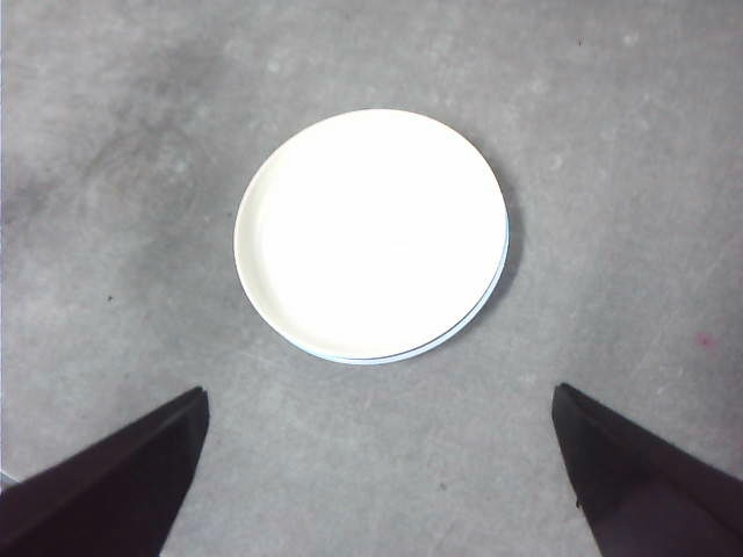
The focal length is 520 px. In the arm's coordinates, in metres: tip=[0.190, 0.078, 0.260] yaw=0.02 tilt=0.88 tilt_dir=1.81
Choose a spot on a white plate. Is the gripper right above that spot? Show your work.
White plate: at (372, 232)
Spot straight below the gripper: (477, 498)
Gap right in the image ≈ -0.066 m
Gap up in the image ≈ 0.194 m
Image right, in the arm's axes = (cos(yaw), sin(yaw)) = (cos(0.02), sin(0.02)) = (1.000, 0.020)
Image up, in the arm's axes = (-sin(yaw), cos(yaw)) = (-0.020, 1.000)
Move = gap right × image right + gap up × image up = -0.066 × (1.000, 0.020) + 0.194 × (-0.020, 1.000) = (-0.070, 0.193) m
Target = tip + move = (0.190, 0.078) + (-0.070, 0.193) = (0.120, 0.271) m
Distance to move = √((-0.070)² + 0.193²) = 0.205 m
Lined up (within 0.02 m)? 0.205 ≥ 0.02, so no
